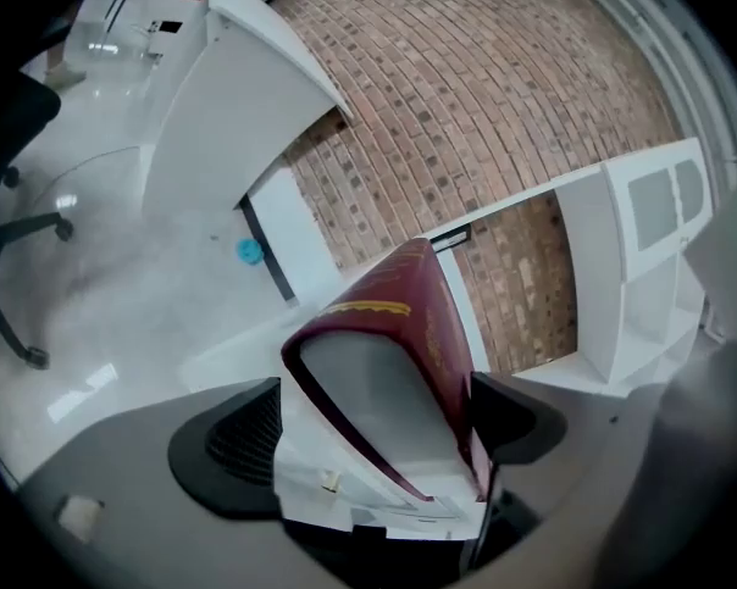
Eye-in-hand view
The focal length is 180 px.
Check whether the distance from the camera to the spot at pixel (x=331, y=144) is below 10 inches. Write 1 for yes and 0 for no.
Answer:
0
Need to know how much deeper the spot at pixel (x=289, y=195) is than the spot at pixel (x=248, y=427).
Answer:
~27.6 inches
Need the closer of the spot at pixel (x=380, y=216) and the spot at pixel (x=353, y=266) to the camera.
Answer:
the spot at pixel (x=380, y=216)
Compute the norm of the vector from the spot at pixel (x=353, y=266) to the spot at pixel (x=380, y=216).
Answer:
~9.7 inches
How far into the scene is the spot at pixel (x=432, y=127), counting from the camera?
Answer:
~20.0 inches
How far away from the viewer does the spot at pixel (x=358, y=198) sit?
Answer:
~27.5 inches
